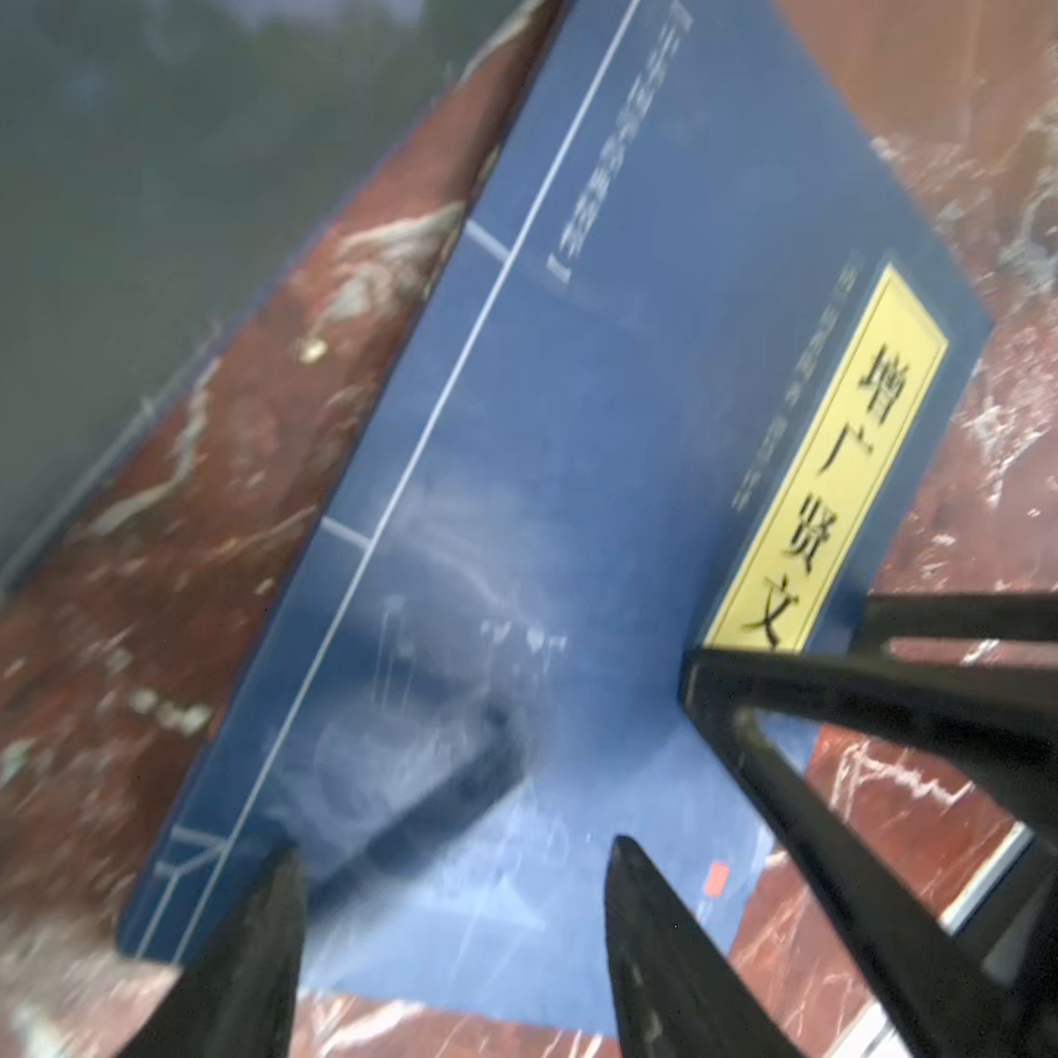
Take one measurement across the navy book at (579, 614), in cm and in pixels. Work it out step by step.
Actual size ≈ 19.3 cm
Endpoints: (391, 996), (836, 96)
Size in pixels = sqrt((836 - 391)^2 + (996 - 96)^2) = 1004 px
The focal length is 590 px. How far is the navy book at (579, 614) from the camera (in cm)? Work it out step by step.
Distance from the camera = focal length * actual size / size in pixels = 590 * 19.3 / 1004 = 11.3 cm
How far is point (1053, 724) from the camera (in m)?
0.07
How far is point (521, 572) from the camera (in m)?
0.11
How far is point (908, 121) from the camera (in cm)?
14.5
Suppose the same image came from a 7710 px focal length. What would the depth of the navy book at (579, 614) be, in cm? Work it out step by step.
Distance from the camera = focal length * actual size / size in pixels = 7710 * 19.3 / 1004 = 148.2 cm
